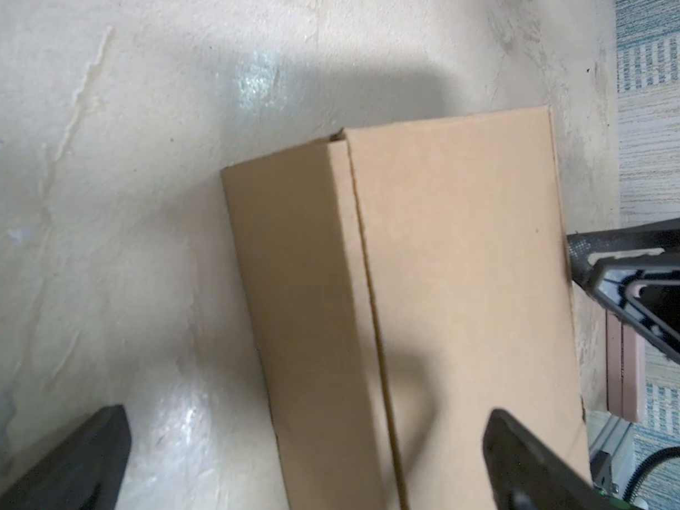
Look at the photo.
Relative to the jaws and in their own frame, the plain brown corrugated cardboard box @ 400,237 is 2.4 centimetres right, 4.0 centimetres up and 2.1 centimetres forward.
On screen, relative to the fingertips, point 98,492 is lower.
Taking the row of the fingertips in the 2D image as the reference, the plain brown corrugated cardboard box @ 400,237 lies above it.
